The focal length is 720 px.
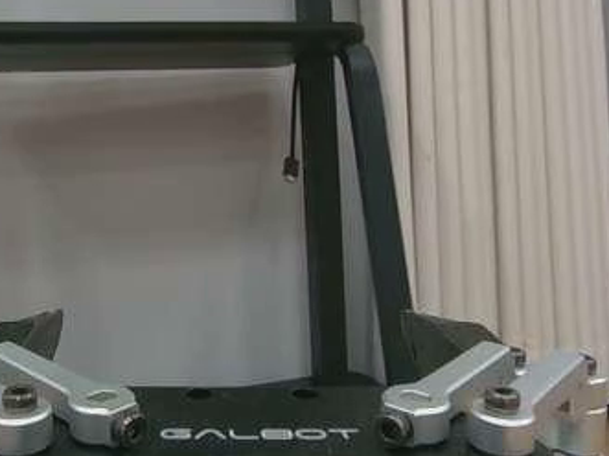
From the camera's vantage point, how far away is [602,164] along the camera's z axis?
1.16 meters

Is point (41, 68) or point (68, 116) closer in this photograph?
point (41, 68)

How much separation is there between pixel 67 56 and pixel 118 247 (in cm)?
34.1

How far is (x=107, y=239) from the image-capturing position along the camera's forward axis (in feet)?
3.40

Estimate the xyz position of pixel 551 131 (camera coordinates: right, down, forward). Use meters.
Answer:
(0.362, -0.146, 1.122)

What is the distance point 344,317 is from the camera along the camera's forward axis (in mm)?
1065

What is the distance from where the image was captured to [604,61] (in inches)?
45.11

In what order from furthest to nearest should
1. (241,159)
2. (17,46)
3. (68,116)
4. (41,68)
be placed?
(241,159), (68,116), (41,68), (17,46)

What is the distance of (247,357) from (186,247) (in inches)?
7.87

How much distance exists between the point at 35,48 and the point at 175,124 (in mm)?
340

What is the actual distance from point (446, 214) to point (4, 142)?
63.5 centimetres

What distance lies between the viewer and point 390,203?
2.940ft

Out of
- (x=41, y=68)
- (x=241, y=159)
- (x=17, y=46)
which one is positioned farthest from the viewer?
(x=241, y=159)

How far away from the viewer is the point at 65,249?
101.4cm

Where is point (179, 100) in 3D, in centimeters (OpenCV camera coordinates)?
(-18.6, -19.1, 105.3)

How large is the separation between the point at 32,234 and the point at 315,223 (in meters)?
0.40

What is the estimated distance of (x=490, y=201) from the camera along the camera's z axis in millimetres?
1099

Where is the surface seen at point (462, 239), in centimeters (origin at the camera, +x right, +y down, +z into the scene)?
(22.2, 1.5, 108.0)

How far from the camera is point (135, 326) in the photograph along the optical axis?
3.499 feet

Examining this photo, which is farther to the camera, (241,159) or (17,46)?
(241,159)

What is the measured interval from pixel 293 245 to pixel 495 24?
1.460 feet

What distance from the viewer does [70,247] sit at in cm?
101.7
